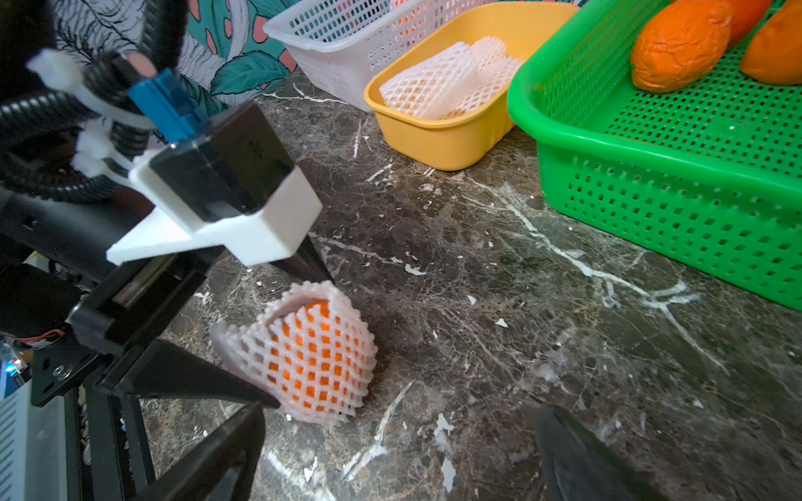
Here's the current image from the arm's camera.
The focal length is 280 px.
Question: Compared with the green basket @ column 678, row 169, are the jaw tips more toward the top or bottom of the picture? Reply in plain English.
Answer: The jaw tips are closer to the bottom edge than the green basket @ column 678, row 169.

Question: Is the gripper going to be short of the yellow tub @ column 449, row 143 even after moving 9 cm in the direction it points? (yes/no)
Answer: yes

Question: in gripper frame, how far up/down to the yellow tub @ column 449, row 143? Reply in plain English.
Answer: The TCP, moving up or down in the end effector's frame to center on the yellow tub @ column 449, row 143, needs to go 5.8 cm up.

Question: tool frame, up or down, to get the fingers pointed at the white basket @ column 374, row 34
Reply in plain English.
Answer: In the gripper frame, pointing straight at the white basket @ column 374, row 34 requires the gripper to move up.

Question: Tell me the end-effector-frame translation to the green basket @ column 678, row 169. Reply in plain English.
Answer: Go 13.4 cm right, 6.3 cm up and 7.7 cm forward.

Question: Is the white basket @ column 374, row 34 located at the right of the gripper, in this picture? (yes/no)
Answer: no

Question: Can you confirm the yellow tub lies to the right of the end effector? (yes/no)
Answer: yes

